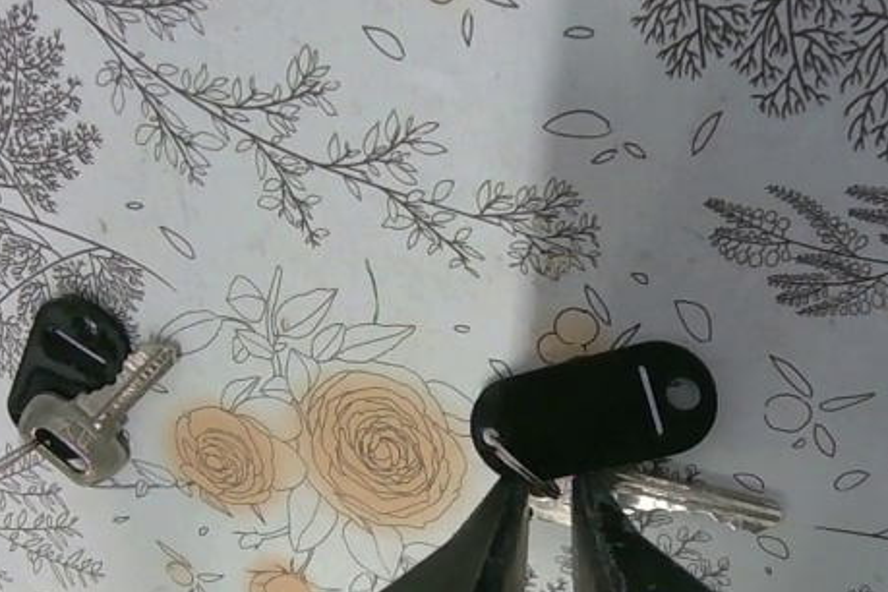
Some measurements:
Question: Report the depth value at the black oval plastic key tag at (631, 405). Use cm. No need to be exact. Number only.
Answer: 14

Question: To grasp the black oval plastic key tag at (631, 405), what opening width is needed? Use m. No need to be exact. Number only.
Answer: 0.02

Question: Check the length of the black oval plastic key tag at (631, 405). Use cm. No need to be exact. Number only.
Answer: 5

